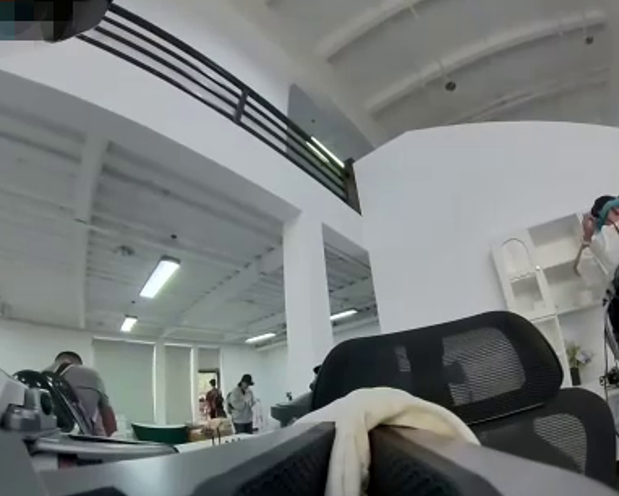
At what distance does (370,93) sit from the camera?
14.787 ft

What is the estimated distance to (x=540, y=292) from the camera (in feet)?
3.782

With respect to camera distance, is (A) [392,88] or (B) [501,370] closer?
(B) [501,370]

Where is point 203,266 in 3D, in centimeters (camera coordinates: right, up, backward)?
(-134.3, -20.1, -306.4)

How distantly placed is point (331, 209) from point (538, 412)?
214.7 centimetres

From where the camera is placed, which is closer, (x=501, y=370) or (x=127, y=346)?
(x=501, y=370)

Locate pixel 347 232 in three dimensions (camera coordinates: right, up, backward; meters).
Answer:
(0.355, 0.151, -2.326)

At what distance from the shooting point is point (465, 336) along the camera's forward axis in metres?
0.307

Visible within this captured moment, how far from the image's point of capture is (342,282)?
143.85 inches

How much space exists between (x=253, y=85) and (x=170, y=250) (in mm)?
2052

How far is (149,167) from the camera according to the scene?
5.668 ft

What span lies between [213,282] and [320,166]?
217.0 cm

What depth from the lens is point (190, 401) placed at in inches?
183.77

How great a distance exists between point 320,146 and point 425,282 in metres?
2.045

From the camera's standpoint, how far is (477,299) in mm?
1578

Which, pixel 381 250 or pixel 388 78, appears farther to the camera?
pixel 388 78

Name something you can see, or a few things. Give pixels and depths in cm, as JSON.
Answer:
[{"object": "chair", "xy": [457, 363], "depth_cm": 28.5}]

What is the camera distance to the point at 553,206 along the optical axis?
138.4cm
